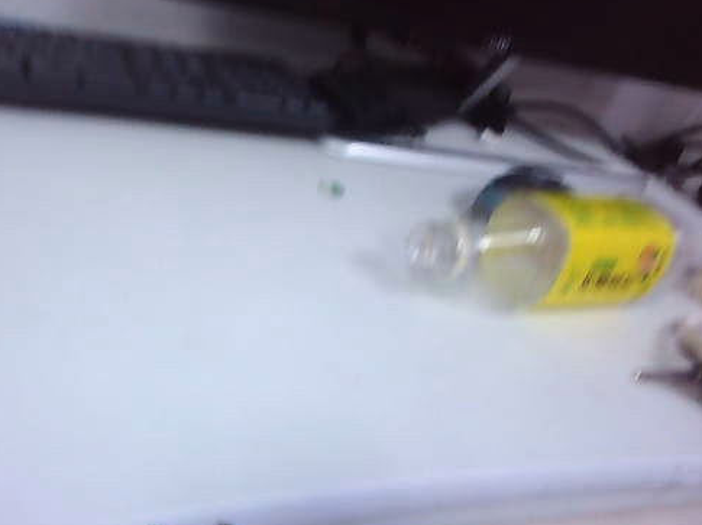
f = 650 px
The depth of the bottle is 33.6 cm.
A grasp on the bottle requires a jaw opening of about 6.3 cm.
